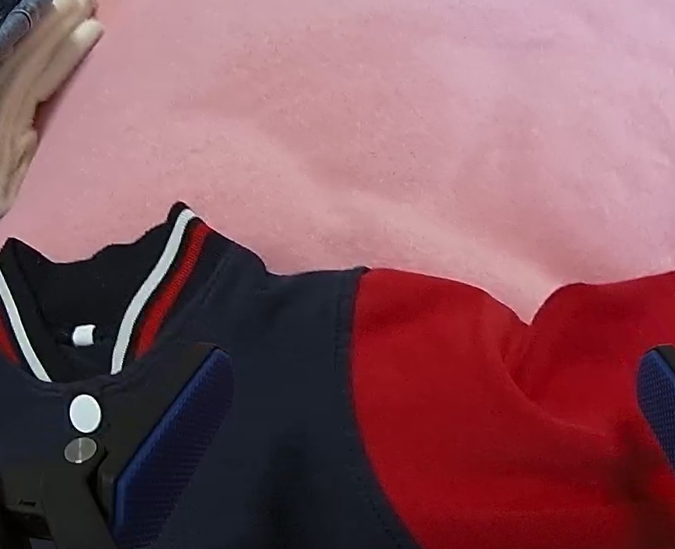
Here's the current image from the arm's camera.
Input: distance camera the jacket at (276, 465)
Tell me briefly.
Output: Roughly 15.6cm.
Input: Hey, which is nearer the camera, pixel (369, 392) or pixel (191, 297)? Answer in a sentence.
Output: Pixel (369, 392) is in front.
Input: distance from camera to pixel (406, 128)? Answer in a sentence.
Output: I'd estimate 22.4cm.
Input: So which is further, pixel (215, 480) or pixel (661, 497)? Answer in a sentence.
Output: Pixel (215, 480) is the farther one.
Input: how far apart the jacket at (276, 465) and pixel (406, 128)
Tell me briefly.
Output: Straight line: 16.1cm.
